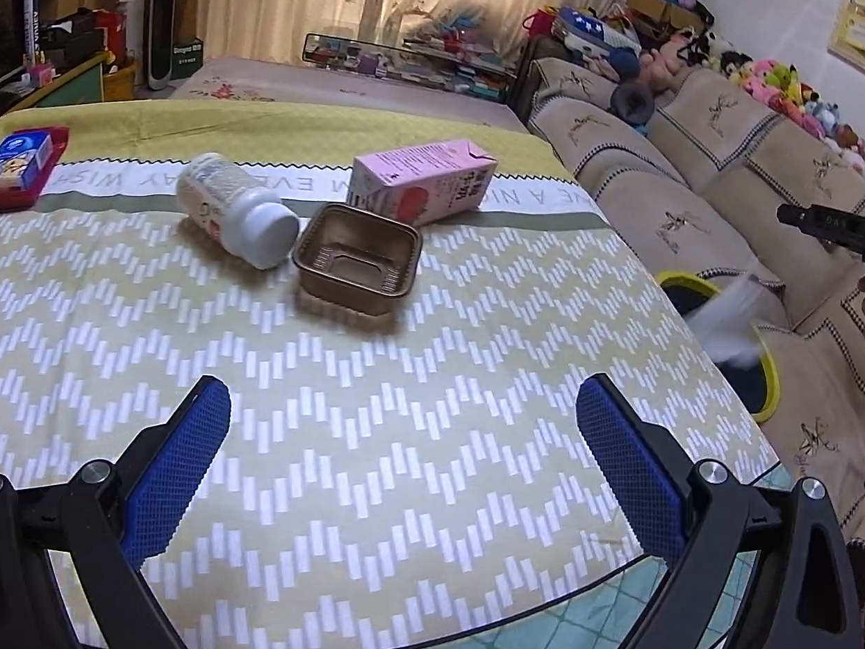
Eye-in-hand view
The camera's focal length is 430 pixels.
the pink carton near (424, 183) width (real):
6 cm
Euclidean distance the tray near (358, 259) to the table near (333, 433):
13 cm
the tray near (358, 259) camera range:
29 cm
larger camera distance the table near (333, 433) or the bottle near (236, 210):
the bottle
